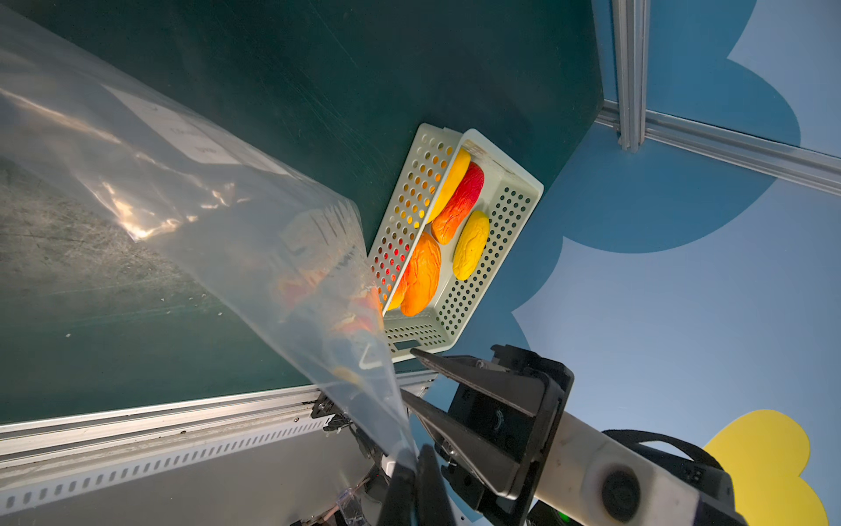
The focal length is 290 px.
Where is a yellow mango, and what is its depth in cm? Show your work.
Position in the image: (474, 234)
Opposite edges: (459, 279), (482, 212)
Size in pixels = √((482 − 459)² + (279 − 212)²) = 71 px
True size ≈ 12.0 cm
Distance from the camera = focal length × true size ÷ size in pixels = 290 × 12.0 ÷ 71 = 49.0 cm
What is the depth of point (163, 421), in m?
0.378
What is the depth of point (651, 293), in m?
0.577
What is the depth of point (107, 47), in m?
0.192
